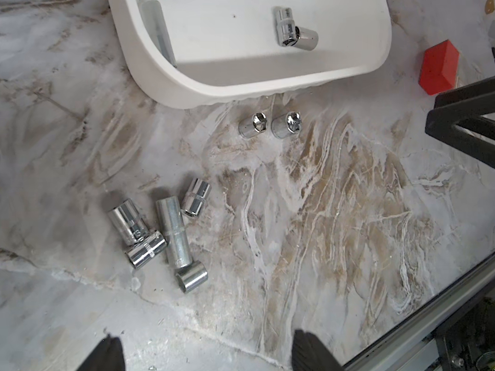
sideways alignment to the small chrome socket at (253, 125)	Right by 0.036 m
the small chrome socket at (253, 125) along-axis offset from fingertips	0.183 m
